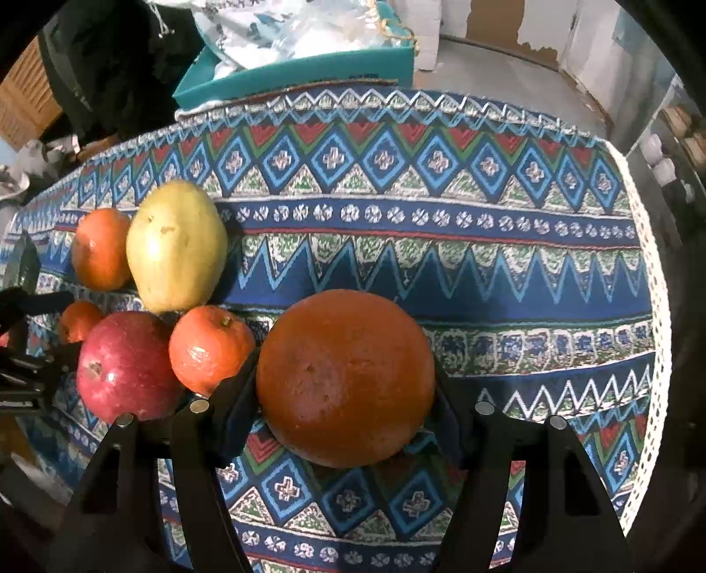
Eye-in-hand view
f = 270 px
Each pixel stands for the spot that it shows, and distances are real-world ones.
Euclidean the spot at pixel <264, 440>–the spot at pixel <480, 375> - 0.123 m.
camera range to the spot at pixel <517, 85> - 0.717 m.
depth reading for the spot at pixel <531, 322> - 0.127 m.
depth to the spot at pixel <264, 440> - 0.130 m.
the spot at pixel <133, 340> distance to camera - 0.107 m.
